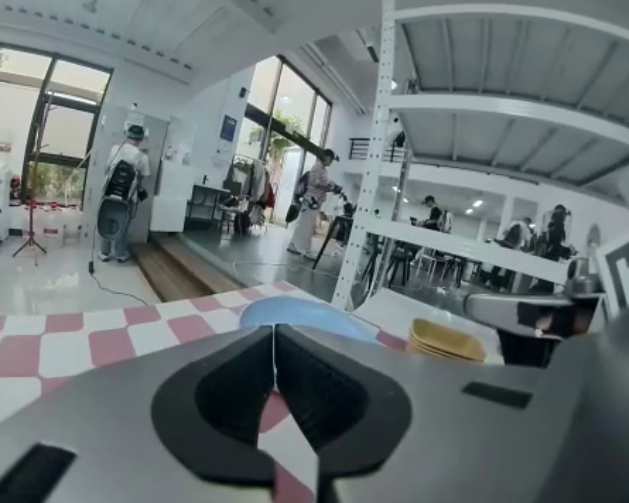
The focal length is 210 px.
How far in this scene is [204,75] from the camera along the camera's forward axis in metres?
2.240

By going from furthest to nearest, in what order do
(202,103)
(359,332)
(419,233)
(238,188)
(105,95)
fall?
(238,188), (202,103), (105,95), (419,233), (359,332)

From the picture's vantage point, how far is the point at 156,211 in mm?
2367

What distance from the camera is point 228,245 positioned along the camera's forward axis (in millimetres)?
2893

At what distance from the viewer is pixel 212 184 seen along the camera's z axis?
11.345 feet

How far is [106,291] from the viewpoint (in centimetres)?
129.9

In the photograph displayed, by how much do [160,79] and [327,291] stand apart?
3813 mm

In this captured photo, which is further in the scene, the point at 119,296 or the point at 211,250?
the point at 211,250

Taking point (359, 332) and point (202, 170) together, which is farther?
point (202, 170)

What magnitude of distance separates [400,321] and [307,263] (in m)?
2.284

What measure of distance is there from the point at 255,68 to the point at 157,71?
2210 millimetres

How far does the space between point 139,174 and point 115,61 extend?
75.44 inches

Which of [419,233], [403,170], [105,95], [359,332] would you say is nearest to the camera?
[359,332]

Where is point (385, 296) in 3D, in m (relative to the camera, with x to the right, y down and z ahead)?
(0.369, 0.233, 1.114)

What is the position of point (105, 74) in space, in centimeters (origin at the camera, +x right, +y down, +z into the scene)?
(-287.2, -249.9, 146.4)

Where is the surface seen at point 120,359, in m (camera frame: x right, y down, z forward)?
(-0.252, 0.160, 0.205)

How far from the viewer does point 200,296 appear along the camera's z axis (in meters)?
1.660

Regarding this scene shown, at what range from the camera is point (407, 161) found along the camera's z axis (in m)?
1.132

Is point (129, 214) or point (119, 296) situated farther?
point (129, 214)

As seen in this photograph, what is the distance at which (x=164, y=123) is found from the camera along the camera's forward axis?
6.870 ft

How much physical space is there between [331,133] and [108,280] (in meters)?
7.449

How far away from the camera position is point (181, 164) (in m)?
2.471

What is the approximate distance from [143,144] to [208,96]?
1630mm
